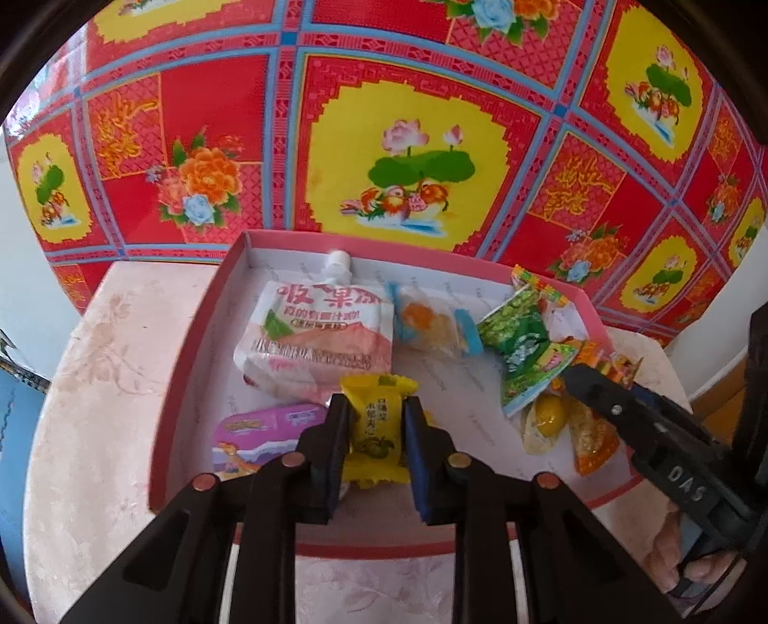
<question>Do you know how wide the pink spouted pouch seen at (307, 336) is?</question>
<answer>around 6.9 cm</answer>
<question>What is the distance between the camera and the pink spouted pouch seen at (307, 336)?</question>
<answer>around 13.1 cm</answer>
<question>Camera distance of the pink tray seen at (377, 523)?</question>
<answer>around 11.3 cm</answer>
